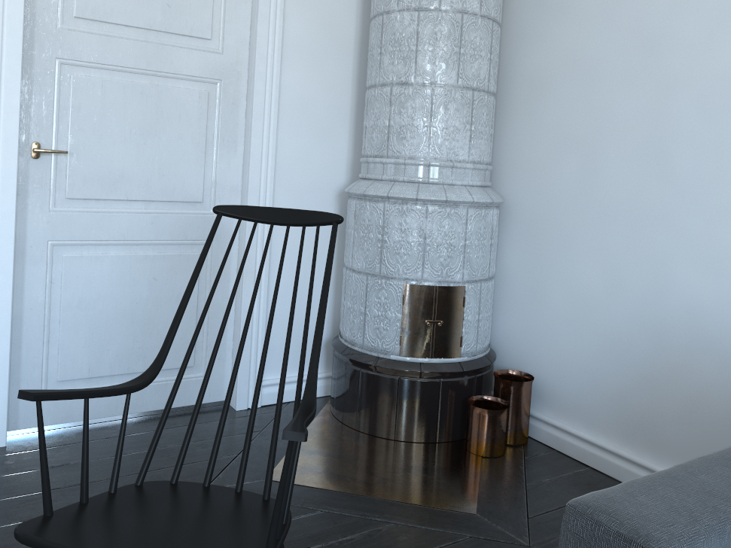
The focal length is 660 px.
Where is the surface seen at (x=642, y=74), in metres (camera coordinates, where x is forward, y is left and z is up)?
(2.46, -1.06, 0.76)

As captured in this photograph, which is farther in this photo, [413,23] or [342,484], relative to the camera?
[413,23]

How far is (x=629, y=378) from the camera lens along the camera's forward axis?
2.60 metres

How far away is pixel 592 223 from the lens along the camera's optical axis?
2.70 metres

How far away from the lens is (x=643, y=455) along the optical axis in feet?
8.45

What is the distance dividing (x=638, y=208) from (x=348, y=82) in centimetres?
147

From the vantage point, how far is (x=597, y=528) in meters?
1.35

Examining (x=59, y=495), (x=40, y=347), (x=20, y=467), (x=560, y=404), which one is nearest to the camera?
(x=59, y=495)

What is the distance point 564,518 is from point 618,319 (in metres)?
1.37

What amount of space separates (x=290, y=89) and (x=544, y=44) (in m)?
1.17

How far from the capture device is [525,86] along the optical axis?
296 centimetres

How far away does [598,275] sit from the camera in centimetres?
269

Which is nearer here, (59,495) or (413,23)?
(59,495)

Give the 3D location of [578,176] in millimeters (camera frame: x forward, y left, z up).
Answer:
(2744, -891, 407)

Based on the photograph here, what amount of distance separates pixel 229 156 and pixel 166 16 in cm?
65

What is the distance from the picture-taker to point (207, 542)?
138cm

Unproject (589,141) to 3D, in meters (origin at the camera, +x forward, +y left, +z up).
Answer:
(2.69, -0.92, 0.55)

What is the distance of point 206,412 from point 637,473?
1.80 m

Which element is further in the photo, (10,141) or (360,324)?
(360,324)

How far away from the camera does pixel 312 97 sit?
3.08 meters

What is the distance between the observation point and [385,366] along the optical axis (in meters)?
2.85

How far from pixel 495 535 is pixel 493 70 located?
1.85 meters

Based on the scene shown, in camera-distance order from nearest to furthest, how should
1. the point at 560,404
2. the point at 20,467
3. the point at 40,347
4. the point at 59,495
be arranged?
the point at 59,495 → the point at 20,467 → the point at 40,347 → the point at 560,404
